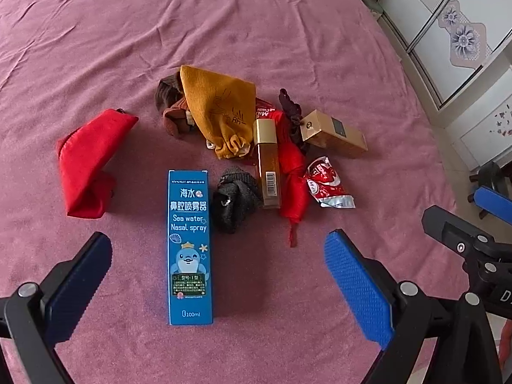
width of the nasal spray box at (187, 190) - 4.6cm
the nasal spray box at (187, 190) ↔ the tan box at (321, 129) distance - 19.1cm
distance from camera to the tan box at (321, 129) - 33.4cm
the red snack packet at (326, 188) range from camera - 33.4cm
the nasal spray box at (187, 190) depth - 29.7cm
